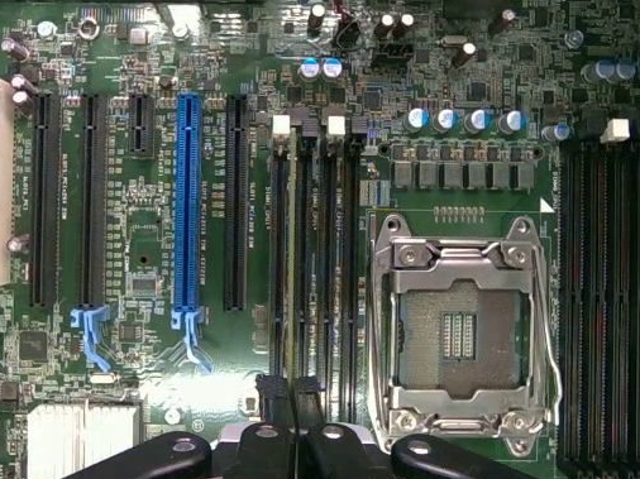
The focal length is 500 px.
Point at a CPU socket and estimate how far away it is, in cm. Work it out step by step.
Location: (461, 355)
Opposite edges: (462, 436), (466, 239)
Size in the image = √((466 − 462)² + (436 − 239)²) = 197 px
Physical size ≈ 8.3 cm
Distance = focal length × physical size / size in the image = 500 × 8.3 / 197 = 21.1 cm
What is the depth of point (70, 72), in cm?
21.7
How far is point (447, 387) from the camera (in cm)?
21.1
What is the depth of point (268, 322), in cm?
21.4
